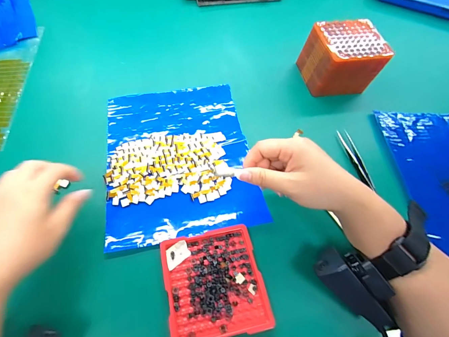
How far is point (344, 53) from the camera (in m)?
0.38
